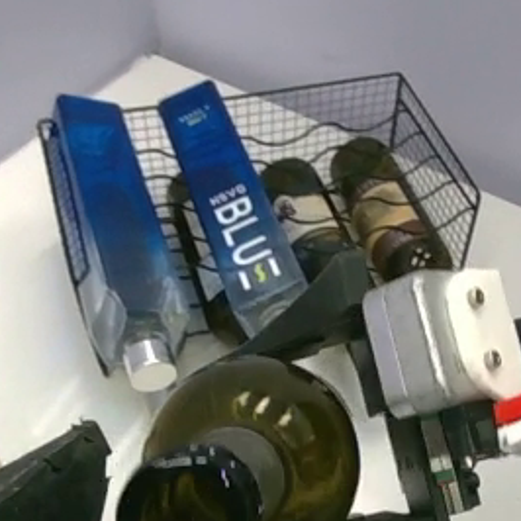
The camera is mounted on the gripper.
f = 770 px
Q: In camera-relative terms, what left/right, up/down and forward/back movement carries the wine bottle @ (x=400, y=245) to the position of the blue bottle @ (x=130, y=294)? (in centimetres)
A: left 21.0 cm / down 6.3 cm / back 20.1 cm
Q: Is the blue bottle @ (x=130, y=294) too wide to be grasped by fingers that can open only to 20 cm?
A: no
